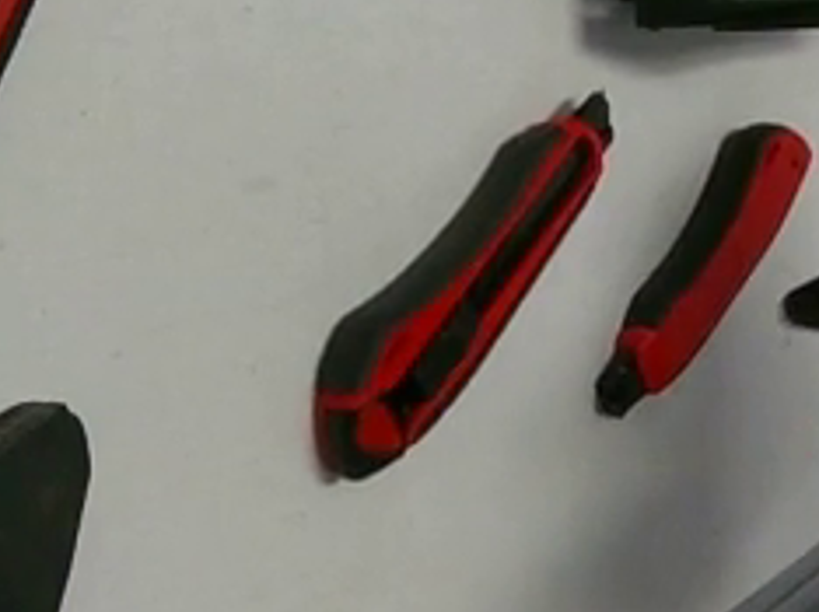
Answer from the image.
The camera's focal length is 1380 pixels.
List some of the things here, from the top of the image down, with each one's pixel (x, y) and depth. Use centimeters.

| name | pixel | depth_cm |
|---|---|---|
| red black utility knife | [754, 180] | 53.9 |
| red black utility knife | [400, 358] | 37.6 |

